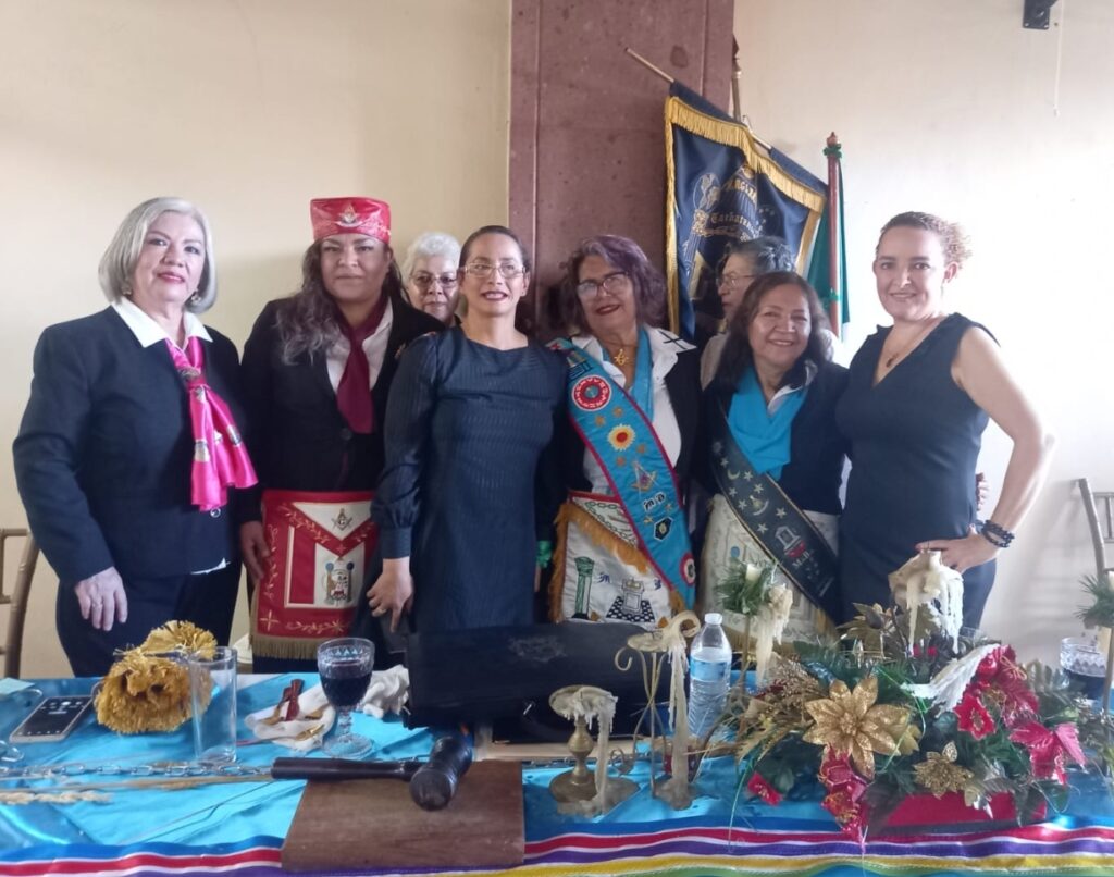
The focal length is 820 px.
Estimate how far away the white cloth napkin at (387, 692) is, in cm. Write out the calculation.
Opposite edges: (381, 670), (381, 719)
True size ≈ 6.4 cm
Apparent size = 719 − 670 = 49 px
Distance from the camera = focal length × true size ÷ apparent size = 820 × 6.4 ÷ 49 = 107.1 cm
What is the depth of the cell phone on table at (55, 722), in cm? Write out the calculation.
Opposite edges: (9, 741), (92, 697)
True size ≈ 11.3 cm
Apparent size = √((92 − 9)² + (741 − 697)²) = 94 px
Distance from the camera = focal length × true size ÷ apparent size = 820 × 11.3 ÷ 94 = 98.6 cm
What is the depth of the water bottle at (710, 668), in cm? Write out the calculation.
Opposite edges: (714, 612), (702, 740)
True size ≈ 14.9 cm
Apparent size = √((714 − 702)² + (740 − 612)²) = 129 px
Distance from the camera = focal length × true size ÷ apparent size = 820 × 14.9 ÷ 129 = 94.7 cm
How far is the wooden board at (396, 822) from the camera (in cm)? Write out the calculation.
Opposite edges: (291, 819), (524, 815)
True size ≈ 21.6 cm
Apparent size = √((524 − 291)² + (819 − 815)²) = 233 px
Distance from the camera = focal length × true size ÷ apparent size = 820 × 21.6 ÷ 233 = 76.0 cm
